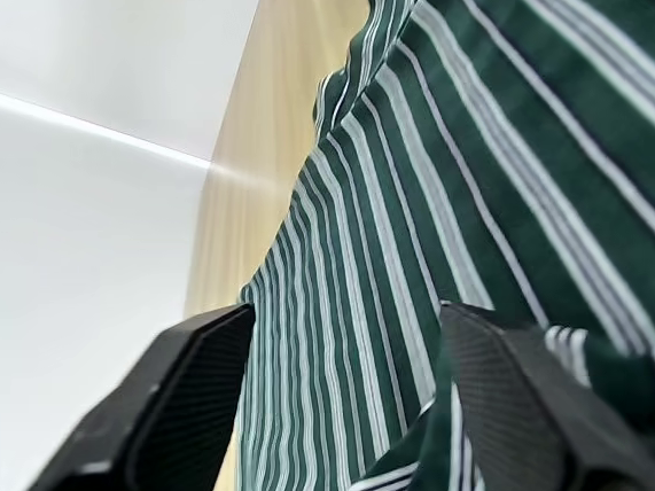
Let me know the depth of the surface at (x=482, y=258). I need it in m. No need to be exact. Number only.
0.13

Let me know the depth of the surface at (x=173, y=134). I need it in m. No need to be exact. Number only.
0.92

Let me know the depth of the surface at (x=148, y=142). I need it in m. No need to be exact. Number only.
0.93

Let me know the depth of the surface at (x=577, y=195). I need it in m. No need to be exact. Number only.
0.10

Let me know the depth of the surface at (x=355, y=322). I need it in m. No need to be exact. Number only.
0.19

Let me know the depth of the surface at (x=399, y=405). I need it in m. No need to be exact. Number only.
0.14

